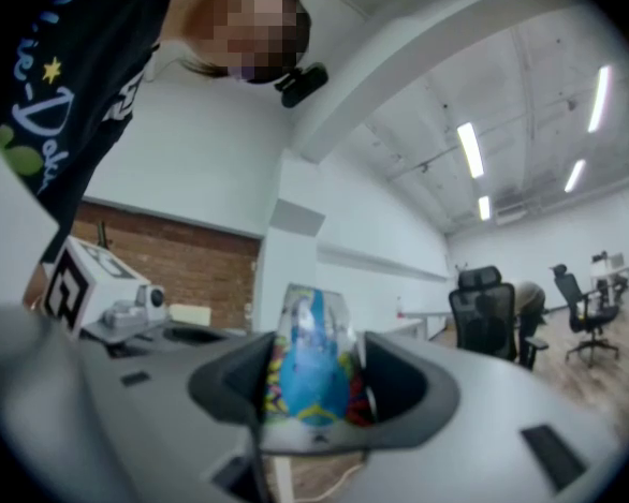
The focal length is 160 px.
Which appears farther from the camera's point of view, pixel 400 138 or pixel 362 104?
pixel 400 138

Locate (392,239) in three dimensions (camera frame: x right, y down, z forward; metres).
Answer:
(1.155, -0.177, 2.259)

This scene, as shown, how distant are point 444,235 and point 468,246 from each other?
3.098 ft

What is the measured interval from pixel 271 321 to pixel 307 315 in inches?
38.37

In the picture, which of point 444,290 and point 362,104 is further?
point 444,290

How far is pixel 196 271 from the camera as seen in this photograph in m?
0.93

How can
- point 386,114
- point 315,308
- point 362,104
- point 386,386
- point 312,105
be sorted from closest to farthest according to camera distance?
point 386,386 < point 315,308 < point 362,104 < point 312,105 < point 386,114

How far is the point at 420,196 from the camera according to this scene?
3.29 meters

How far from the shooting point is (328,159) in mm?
1919

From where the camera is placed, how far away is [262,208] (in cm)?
119.8

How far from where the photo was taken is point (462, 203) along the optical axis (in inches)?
130.34

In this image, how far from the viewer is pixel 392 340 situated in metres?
0.08

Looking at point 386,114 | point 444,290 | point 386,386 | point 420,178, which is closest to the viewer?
point 386,386

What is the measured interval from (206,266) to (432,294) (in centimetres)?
419.0

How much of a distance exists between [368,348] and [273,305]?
98.7 centimetres

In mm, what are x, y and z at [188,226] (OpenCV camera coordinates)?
(-878, -172, 962)

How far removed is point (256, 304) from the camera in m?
1.04

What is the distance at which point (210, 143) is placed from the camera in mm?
1052

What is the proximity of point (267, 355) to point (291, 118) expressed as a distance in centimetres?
242.5

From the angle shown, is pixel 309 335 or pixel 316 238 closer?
pixel 309 335

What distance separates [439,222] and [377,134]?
3.78 m

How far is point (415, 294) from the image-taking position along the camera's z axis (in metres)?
2.65

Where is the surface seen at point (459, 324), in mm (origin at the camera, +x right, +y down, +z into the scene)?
(1057, 534, 876)
